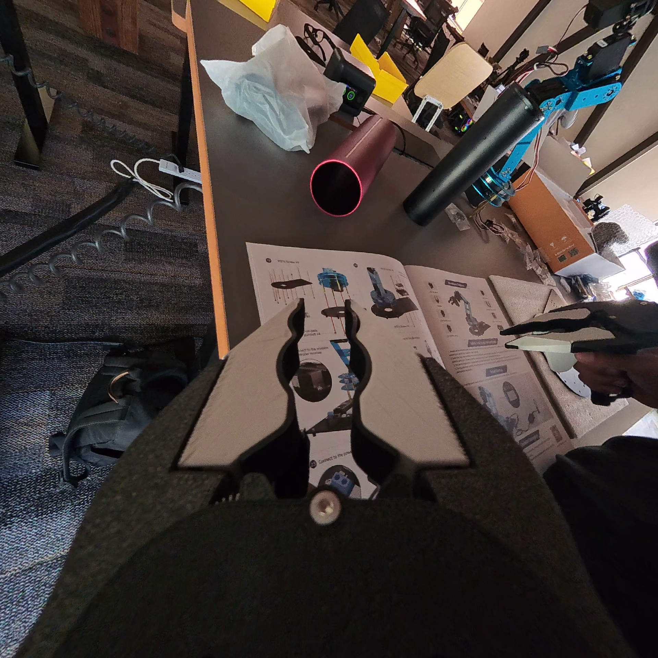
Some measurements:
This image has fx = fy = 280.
Find the depth of the spot at pixel (x=151, y=58). I need it in inches. Answer in JSON.
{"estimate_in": 74.3}
Estimate how far from the lens the spot at pixel (x=622, y=50) is. I need it in inches. Answer in JSON.
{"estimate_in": 15.1}
The spot at pixel (x=157, y=287) or the spot at pixel (x=589, y=262): which one is nearer the camera? Answer in JSON.
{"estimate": "spot at pixel (x=589, y=262)"}
What is the depth value of the spot at pixel (x=165, y=557)? I need it in inches. Answer in JSON.
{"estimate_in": 1.8}
How far back from the lens is the spot at pixel (x=615, y=466)? I need it in inches. Answer in JSON.
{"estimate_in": 11.9}
